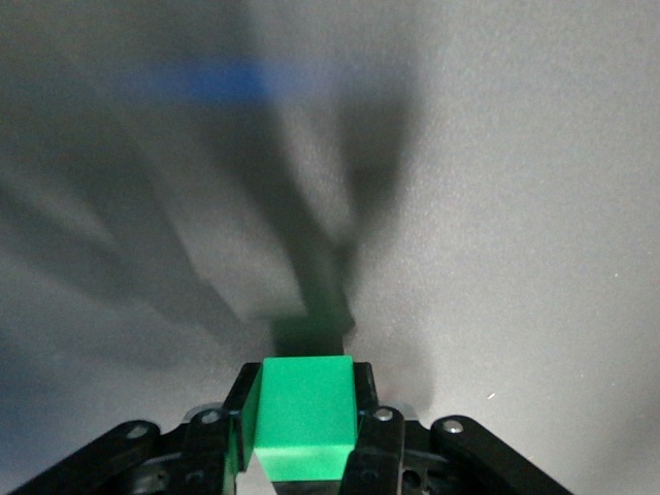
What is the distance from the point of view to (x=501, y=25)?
3.47 inches

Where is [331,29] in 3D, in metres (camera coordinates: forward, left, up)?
(0.086, 0.000, 0.048)

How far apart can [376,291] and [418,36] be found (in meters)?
0.08

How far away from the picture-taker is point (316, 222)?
0.12m

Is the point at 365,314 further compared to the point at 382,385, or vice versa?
the point at 382,385

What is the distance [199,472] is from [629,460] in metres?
0.32

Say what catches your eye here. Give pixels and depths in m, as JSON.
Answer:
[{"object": "green cube", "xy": [303, 413], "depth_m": 0.132}]

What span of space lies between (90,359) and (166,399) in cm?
4.1

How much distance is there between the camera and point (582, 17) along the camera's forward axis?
88 mm

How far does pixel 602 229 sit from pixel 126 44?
5.76 inches

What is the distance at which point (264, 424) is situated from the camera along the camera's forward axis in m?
0.13

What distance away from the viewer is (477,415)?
0.21 meters

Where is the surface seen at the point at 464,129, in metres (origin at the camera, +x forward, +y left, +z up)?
(0.104, -0.034, 0.032)

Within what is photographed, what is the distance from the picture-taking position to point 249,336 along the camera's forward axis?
155 millimetres

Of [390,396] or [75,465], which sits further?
[390,396]

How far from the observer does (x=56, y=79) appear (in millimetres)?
89

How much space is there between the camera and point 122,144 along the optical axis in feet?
0.33

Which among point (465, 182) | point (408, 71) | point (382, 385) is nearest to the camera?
point (408, 71)
